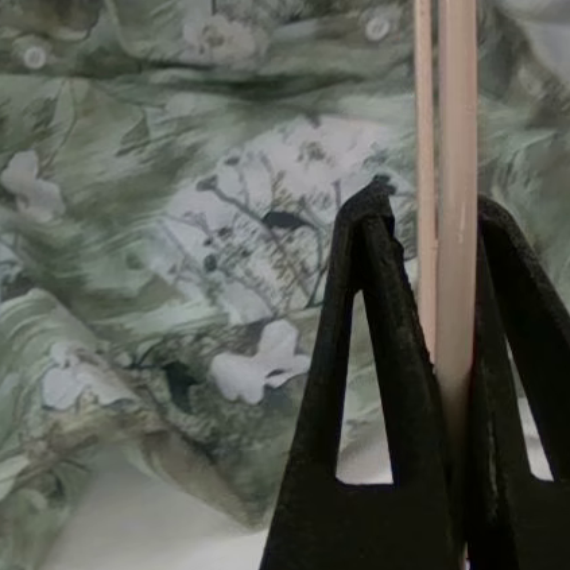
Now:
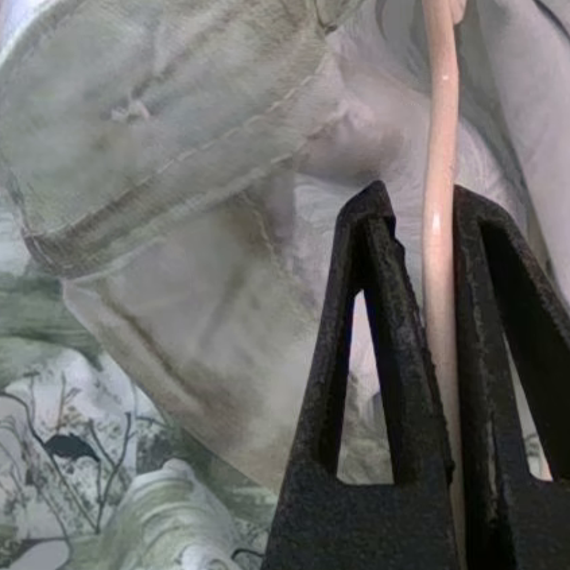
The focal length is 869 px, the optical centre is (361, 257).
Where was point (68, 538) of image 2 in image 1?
out of view
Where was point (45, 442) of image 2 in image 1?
out of view
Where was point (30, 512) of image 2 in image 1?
out of view
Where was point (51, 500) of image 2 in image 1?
out of view
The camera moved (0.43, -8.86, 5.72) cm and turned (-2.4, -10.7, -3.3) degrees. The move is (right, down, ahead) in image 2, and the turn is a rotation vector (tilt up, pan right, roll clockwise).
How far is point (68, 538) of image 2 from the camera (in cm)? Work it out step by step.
Match in image 1: out of view, so can't triangulate
Estimated depth ≈ 37.4 cm
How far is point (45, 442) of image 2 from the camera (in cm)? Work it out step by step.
Match in image 1: out of view, so can't triangulate
Estimated depth ≈ 38.0 cm
